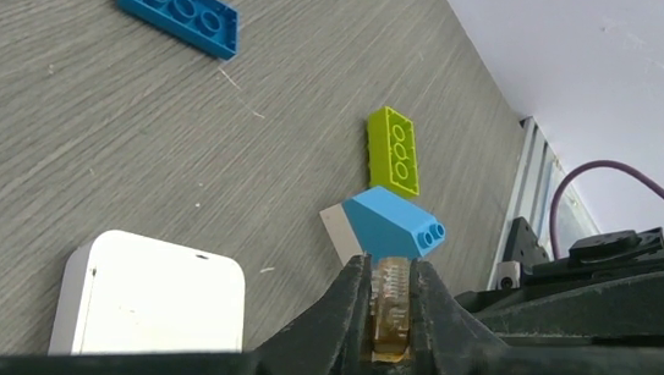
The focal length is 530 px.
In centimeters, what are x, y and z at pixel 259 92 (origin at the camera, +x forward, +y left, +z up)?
(33.4, 4.3, 5.8)

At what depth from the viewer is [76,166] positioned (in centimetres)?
23.7

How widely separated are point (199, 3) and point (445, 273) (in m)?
0.260

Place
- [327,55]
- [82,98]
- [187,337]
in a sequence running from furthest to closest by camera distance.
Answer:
[327,55], [82,98], [187,337]

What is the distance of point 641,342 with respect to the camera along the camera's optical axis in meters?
0.157

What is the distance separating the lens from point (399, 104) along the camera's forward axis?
45.2 centimetres

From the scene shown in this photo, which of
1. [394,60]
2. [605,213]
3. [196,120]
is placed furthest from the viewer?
[605,213]

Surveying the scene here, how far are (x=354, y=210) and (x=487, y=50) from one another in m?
0.430

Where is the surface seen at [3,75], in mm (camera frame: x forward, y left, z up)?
(230, 131, 45)

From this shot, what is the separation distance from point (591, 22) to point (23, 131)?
58.7 centimetres

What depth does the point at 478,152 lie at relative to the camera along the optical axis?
54.2 centimetres

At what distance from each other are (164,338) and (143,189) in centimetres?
7.5

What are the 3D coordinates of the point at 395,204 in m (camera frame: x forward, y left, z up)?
(0.322, -0.040, -0.011)

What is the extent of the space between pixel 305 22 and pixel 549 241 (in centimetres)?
37.2

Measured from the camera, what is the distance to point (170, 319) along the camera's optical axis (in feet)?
0.714

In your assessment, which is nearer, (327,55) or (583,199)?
(327,55)

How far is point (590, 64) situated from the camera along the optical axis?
619mm

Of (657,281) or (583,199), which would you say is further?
(583,199)

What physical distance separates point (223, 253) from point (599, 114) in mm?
563

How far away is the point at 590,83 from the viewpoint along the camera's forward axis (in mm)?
631

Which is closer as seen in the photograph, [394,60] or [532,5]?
[394,60]

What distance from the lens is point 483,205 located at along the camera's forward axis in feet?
1.660

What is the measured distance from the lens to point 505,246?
20.12 inches
